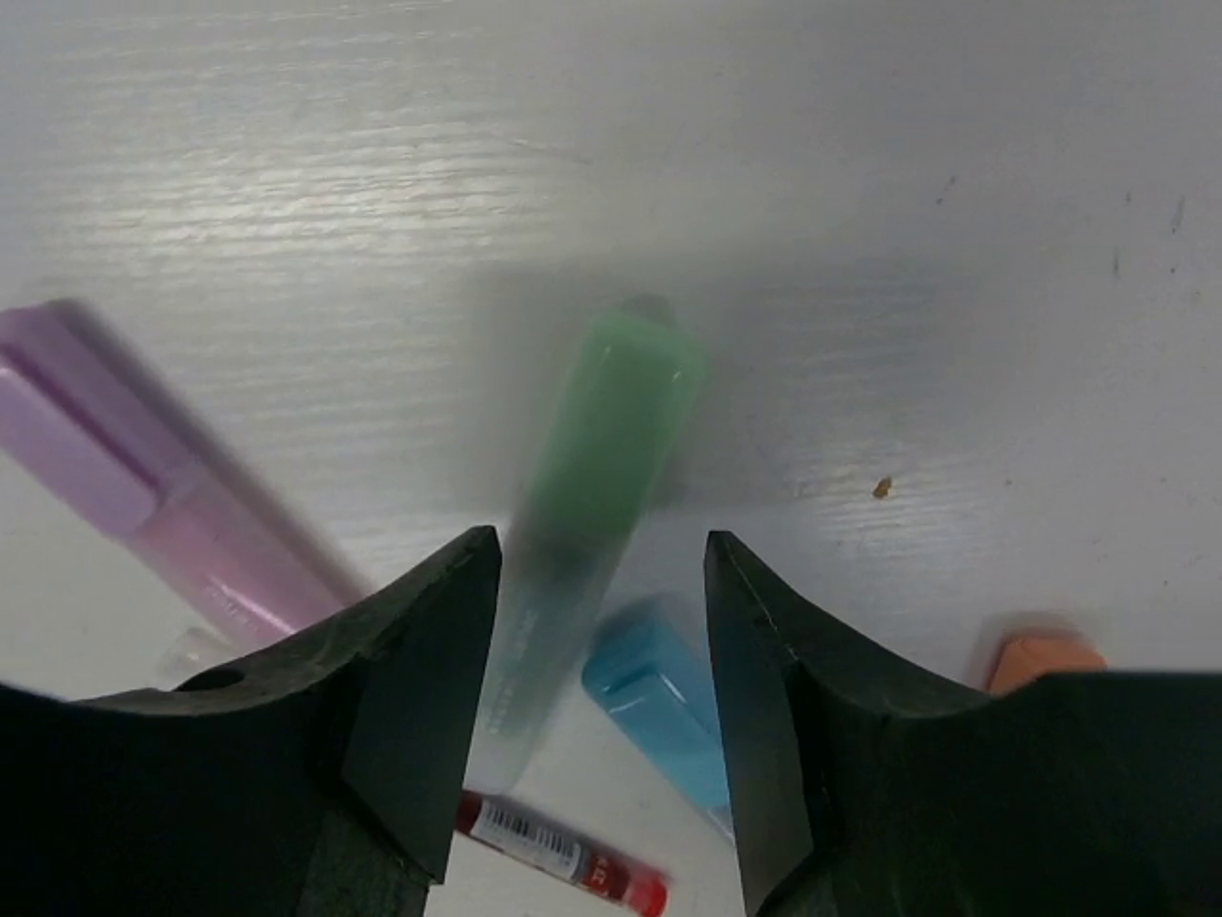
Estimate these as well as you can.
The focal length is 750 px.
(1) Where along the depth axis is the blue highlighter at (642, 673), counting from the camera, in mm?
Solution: 163 mm
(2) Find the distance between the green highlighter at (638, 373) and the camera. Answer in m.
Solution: 0.141 m
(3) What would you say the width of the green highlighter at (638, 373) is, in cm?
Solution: 2.4 cm
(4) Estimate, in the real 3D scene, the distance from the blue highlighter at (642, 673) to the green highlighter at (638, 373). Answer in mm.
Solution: 67 mm
